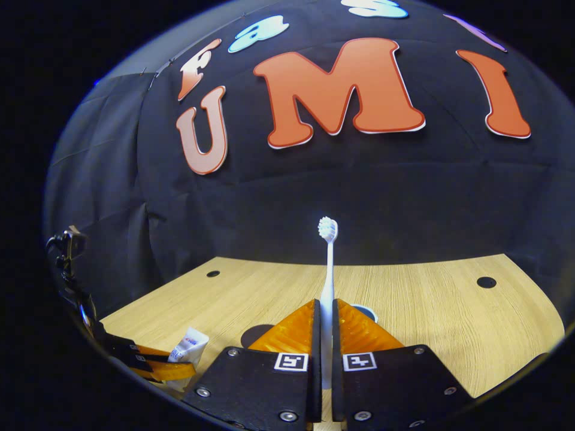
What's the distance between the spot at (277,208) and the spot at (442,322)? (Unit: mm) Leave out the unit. 527
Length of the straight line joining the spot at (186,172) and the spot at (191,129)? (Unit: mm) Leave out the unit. 189
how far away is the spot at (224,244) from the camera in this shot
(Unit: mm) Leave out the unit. 758
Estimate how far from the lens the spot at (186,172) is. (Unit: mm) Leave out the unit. 662
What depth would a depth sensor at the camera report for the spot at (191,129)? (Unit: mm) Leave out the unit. 567
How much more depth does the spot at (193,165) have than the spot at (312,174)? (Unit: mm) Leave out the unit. 172
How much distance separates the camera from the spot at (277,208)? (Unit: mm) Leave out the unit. 555
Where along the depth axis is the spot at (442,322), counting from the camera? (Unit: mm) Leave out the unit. 216
